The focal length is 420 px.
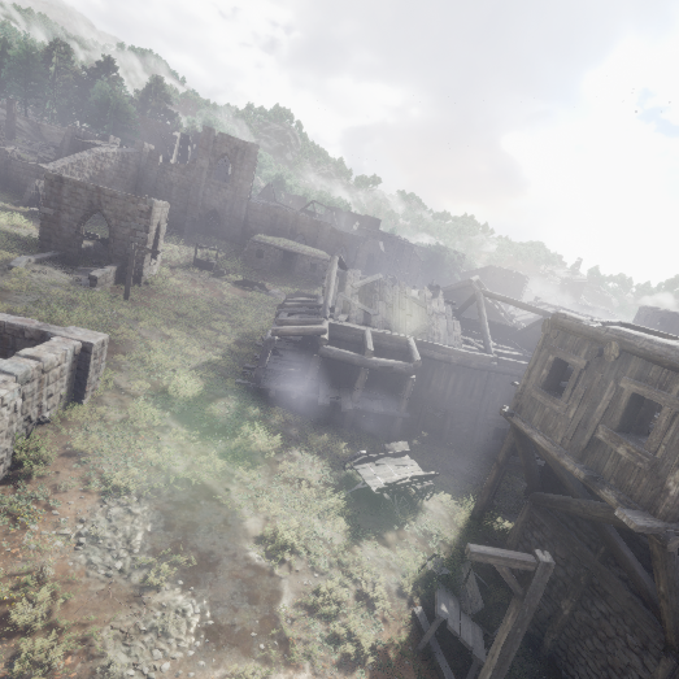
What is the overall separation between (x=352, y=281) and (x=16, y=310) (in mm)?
15730

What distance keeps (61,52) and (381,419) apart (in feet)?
328

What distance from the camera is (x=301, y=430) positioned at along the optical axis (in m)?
17.4

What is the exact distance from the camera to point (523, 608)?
23.3 ft

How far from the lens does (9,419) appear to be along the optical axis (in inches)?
412

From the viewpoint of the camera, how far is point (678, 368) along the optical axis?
7.37 metres

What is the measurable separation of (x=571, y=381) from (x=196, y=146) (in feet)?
235

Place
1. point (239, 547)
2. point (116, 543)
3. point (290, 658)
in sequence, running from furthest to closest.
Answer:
point (239, 547), point (116, 543), point (290, 658)

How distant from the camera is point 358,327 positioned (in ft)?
69.6

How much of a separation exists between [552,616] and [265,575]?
7.89m

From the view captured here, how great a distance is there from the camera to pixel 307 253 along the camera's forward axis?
4278 cm

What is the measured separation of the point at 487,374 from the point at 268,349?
1161cm

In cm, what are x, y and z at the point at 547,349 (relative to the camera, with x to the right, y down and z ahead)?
(552, 28, 1072)

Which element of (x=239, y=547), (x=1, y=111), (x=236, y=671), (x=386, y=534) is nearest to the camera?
(x=236, y=671)

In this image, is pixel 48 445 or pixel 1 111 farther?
pixel 1 111

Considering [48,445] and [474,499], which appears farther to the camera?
[474,499]

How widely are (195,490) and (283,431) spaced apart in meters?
4.66

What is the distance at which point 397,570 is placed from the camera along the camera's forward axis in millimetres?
12304

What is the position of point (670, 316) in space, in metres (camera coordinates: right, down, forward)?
(39.62, -2.77, 47.60)

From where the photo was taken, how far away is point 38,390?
479 inches

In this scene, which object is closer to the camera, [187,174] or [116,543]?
[116,543]

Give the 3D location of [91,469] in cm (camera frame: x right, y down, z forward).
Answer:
(-700, 370, 1213)

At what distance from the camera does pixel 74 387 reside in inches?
569
